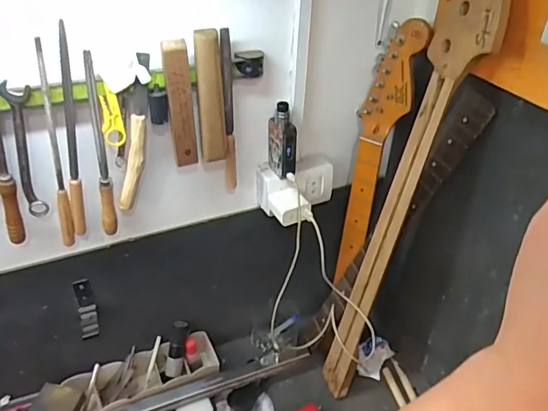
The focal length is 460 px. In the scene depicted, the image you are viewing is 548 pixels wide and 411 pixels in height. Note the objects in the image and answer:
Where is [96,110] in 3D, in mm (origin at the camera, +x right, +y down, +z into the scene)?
(-224, -119, 578)

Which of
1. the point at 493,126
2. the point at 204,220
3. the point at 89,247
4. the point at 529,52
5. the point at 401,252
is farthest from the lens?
the point at 401,252

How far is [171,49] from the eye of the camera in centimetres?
56.3

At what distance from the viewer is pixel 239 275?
89.4 centimetres

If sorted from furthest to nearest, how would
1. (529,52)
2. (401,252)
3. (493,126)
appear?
1. (401,252)
2. (493,126)
3. (529,52)

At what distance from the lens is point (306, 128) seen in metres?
0.77

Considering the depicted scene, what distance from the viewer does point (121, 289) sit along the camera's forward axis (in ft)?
2.61

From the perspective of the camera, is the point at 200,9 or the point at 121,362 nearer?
the point at 200,9

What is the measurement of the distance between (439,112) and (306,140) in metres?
0.24

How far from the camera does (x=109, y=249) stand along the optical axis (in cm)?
73.5

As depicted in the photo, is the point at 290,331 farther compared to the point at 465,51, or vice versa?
the point at 290,331

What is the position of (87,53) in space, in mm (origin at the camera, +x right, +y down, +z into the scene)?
(-217, -177, 535)

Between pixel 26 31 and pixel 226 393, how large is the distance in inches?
26.63

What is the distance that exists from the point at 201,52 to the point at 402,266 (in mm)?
573

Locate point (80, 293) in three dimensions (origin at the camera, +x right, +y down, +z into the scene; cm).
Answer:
(-31.6, 14.4, 75.2)

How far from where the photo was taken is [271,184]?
75.4 cm

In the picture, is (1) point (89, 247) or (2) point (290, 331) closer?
(1) point (89, 247)

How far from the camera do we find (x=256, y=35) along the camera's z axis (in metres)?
0.64

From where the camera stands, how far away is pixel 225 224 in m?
0.81

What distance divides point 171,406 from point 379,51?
711 mm

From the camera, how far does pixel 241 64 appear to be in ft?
2.07

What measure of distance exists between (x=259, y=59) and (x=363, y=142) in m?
0.23

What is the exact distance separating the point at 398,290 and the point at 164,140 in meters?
0.55
